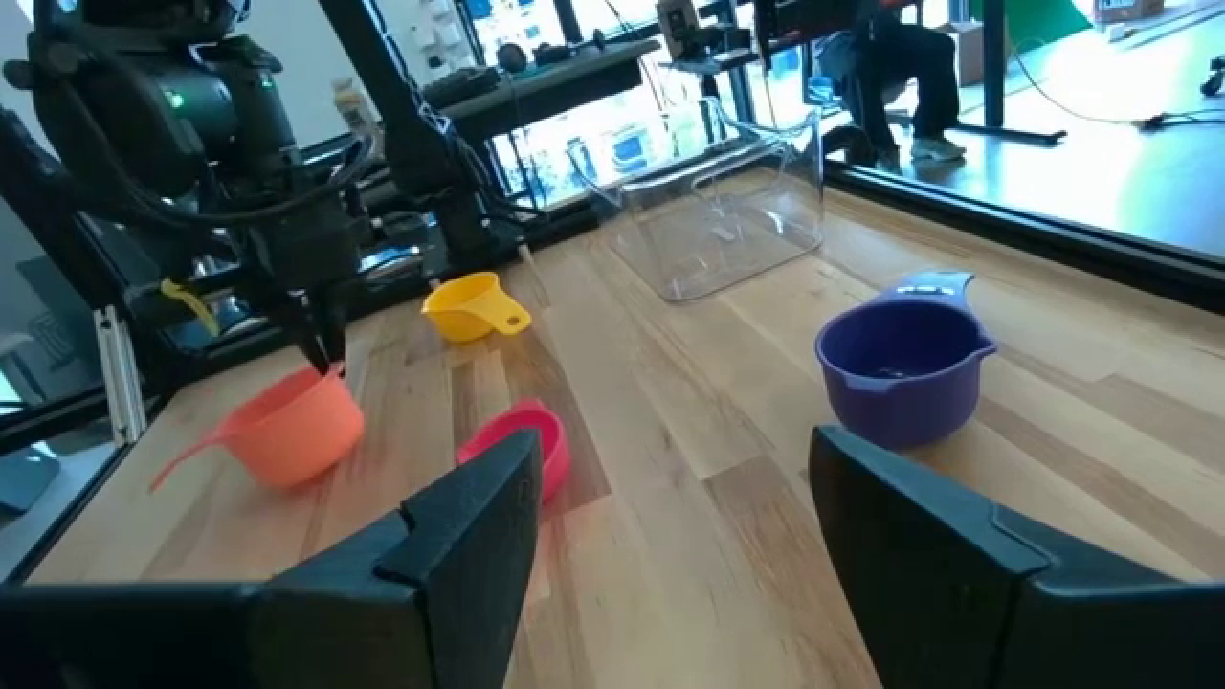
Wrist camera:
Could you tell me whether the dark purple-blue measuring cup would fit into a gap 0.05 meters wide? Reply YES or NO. NO
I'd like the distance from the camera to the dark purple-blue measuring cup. Its depth is about 0.333 meters.
